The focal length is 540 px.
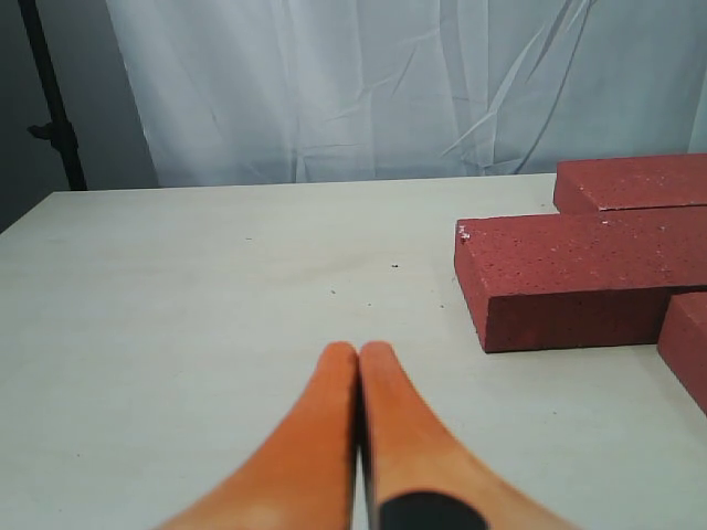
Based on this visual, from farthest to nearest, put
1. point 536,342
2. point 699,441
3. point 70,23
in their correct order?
point 70,23 → point 536,342 → point 699,441

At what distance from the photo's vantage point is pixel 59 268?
540 millimetres

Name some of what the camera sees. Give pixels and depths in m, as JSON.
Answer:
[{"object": "dark stand", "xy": [51, 98], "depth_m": 0.668}]

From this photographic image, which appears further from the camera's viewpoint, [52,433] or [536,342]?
[536,342]

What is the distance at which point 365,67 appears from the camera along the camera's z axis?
67.4 cm

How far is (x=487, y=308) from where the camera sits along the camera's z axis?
0.384m

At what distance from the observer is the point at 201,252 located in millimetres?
556

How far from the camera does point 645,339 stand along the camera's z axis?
40.1cm

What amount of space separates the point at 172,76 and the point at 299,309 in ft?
1.272

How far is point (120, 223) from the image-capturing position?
0.625m

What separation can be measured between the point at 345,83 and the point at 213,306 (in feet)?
1.145

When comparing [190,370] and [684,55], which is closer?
[190,370]

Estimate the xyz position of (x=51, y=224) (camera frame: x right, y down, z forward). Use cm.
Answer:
(-34.5, -1.8, 63.0)

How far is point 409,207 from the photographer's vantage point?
24.73 inches

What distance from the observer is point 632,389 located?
36.6 centimetres

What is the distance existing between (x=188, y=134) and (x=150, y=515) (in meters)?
0.518

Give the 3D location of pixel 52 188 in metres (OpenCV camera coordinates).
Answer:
(-0.413, -0.072, 0.757)

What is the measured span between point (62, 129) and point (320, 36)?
0.343 meters
